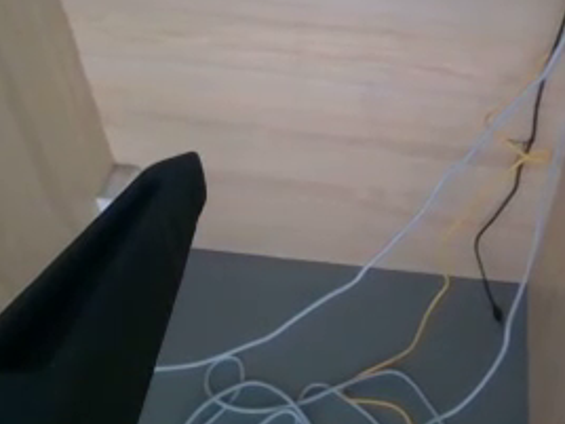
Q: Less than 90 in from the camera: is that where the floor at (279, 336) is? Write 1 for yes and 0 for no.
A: 1
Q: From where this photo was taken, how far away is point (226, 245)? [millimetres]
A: 1329 mm.
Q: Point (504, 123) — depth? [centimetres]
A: 98.0 cm.
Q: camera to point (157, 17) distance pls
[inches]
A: 39.4 in.
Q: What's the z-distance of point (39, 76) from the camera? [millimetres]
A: 995 mm.
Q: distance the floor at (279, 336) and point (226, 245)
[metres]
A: 0.211 m.
